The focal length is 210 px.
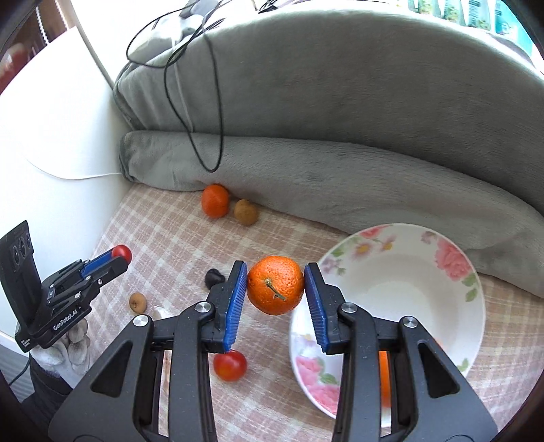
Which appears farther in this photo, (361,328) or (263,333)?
(263,333)

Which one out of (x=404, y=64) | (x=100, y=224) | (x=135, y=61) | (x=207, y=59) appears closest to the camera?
(x=404, y=64)

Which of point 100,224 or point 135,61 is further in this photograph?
point 100,224

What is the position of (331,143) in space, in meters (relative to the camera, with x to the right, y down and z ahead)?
(0.055, -0.067, 0.185)

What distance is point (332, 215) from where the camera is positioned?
199 millimetres

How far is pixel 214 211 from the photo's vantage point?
250mm

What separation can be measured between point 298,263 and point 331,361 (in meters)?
0.10

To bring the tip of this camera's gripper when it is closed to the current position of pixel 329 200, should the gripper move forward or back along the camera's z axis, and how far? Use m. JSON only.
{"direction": "forward", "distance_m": 0.062}

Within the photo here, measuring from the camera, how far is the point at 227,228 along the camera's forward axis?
0.25m

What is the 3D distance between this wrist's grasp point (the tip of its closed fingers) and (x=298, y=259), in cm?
8.6

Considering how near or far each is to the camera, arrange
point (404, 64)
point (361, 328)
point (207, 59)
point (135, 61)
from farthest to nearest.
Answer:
point (135, 61) → point (207, 59) → point (404, 64) → point (361, 328)

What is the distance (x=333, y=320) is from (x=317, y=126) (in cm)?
17.1

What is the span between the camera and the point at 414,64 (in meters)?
0.09

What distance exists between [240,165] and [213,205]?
6.1 cm

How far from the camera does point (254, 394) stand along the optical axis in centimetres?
14.4

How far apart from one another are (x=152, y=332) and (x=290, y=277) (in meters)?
0.08

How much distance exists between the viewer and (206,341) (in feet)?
0.21

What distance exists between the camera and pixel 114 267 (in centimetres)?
16.3

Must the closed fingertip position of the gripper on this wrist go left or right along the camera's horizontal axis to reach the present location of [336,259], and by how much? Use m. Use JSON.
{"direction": "right", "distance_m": 0.053}

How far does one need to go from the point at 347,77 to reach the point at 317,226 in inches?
6.08

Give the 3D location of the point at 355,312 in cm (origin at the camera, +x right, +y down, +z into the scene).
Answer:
(3.3, 4.0, 7.4)

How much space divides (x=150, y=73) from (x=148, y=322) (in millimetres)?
309

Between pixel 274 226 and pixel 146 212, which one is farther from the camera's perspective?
pixel 146 212

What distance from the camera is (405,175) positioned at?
153 mm

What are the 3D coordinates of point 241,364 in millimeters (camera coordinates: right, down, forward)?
(-28, 131, 149)

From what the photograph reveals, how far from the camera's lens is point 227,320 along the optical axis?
0.07 m

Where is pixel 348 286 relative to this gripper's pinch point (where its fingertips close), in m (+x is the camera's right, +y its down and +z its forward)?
(0.065, 0.027, 0.040)
